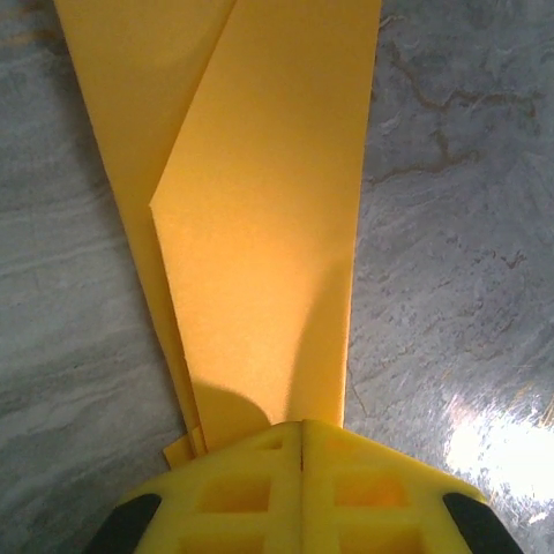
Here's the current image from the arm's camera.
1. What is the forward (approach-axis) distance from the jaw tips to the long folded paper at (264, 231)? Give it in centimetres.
Around 1.0 cm
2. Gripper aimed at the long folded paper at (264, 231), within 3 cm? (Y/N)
N
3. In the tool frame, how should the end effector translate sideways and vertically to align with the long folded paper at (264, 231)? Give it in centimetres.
Left 0.6 cm, up 4.3 cm
